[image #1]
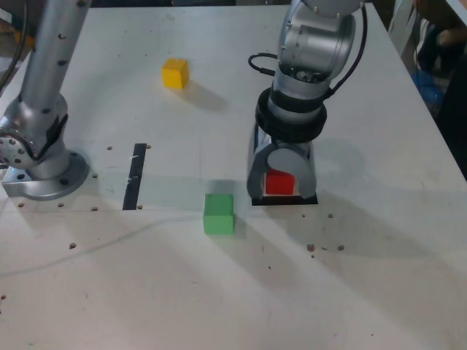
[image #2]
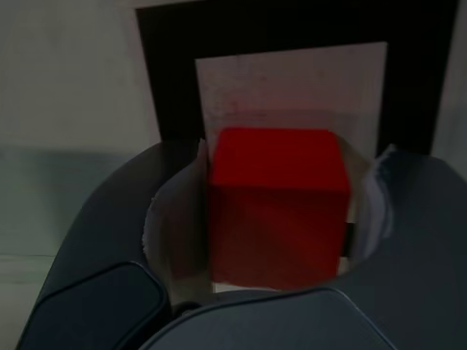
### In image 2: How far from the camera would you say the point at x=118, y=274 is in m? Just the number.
0.071

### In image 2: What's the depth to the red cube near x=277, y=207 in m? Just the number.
0.109

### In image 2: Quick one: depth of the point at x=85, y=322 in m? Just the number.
0.063

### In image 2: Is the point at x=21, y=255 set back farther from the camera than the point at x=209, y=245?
Yes

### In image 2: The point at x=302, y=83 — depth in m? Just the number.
0.130

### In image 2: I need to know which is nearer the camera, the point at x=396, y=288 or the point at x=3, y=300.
point at x=396, y=288

